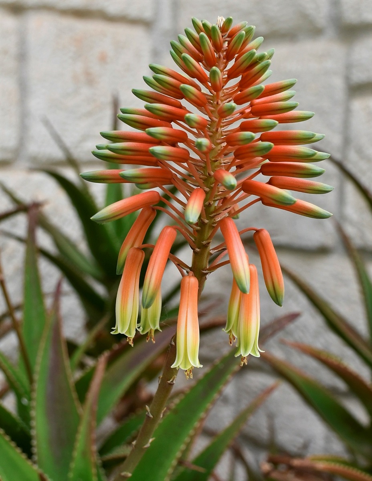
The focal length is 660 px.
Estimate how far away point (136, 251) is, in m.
0.253
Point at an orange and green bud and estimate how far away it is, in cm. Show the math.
Pixel: (188, 326)
Opposite edges: (187, 376), (189, 275)
Span in the image = √((189 − 187)² + (376 − 275)²) = 101 px
True span ≈ 3.7 cm
Distance from the camera = focal length × true span ÷ span in the image = 660 × 3.7 ÷ 101 = 24.2 cm
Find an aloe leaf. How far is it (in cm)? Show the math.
Pixel: (33, 297)
Opposite edges: (33, 209), (33, 370)
Span in the image = 370 − 209 = 161 px
True span ≈ 10.3 cm
Distance from the camera = focal length × true span ÷ span in the image = 660 × 10.3 ÷ 161 = 42.2 cm
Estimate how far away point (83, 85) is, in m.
0.602
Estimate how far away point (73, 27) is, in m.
0.585
